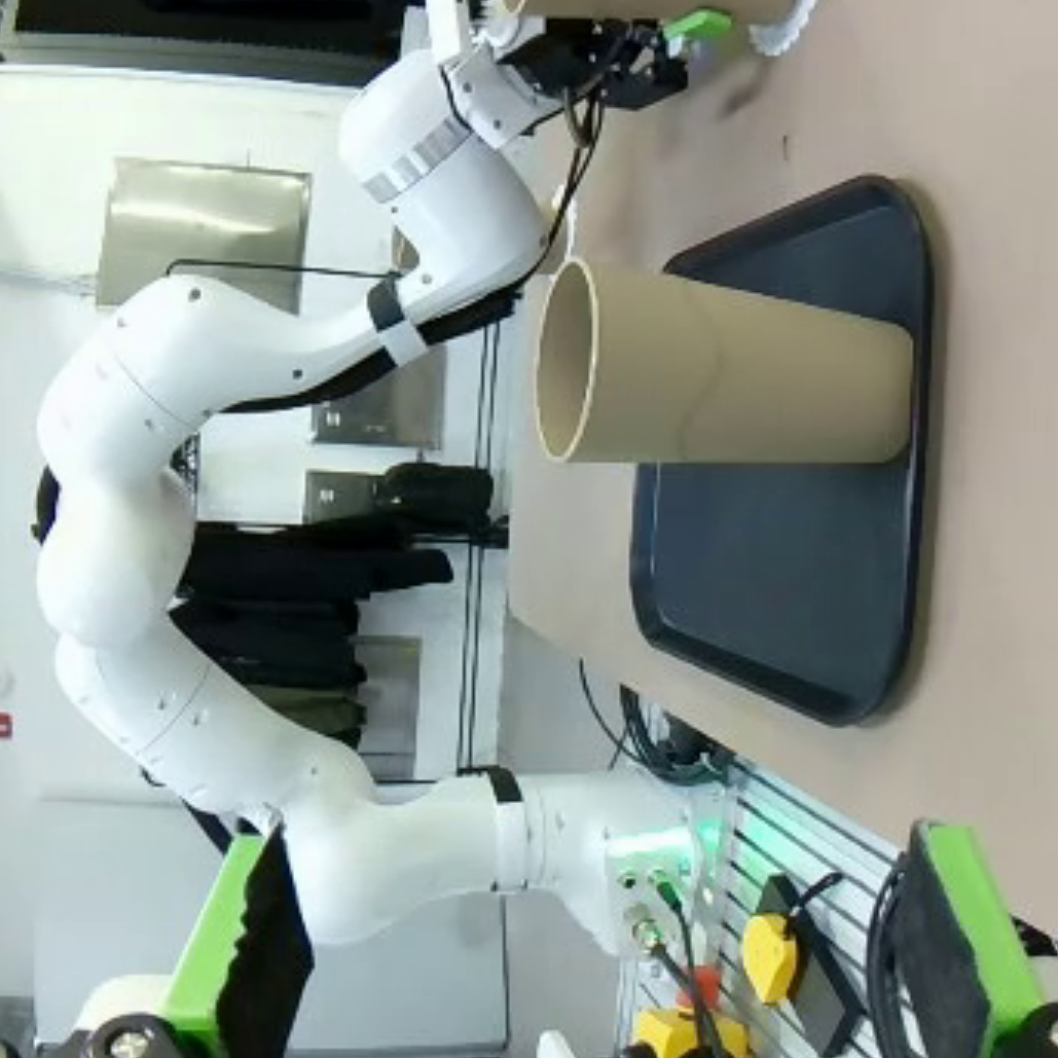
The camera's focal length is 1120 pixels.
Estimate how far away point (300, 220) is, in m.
4.122
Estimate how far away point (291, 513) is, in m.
4.135
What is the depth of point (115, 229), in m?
3.951
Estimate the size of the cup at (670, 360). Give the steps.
True span ≈ 17.0 cm
Opposite edges: (535, 360), (911, 360)
Apparent span = 911 - 535 = 376 px
